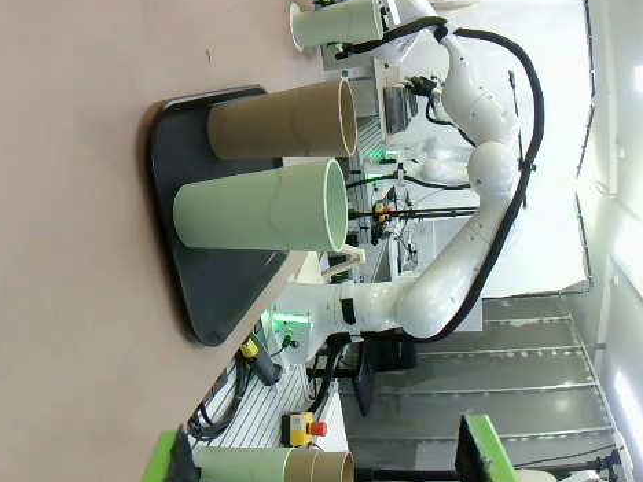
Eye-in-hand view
[request] Which has more distance from the camera: pixel (106, 257) or pixel (623, 80)?
[a] pixel (106, 257)
[b] pixel (623, 80)
[reply] b
[request] closer to camera: pixel (427, 438) or pixel (275, 334)?
[a] pixel (427, 438)
[b] pixel (275, 334)
[reply] b
[request] Along the viewing direction, how far away is pixel (127, 76)?
[a] 41 cm
[b] 27 cm
[reply] a
[request] What depth would a depth sensor at the camera report for pixel (17, 331)?
[a] 6 cm
[b] 17 cm
[c] 10 cm
[d] 28 cm
[reply] d
[request] Please give distance of pixel (427, 438) from pixel (127, 76).
[a] 1142 cm
[b] 651 cm
[c] 212 cm
[d] 372 cm
[reply] d
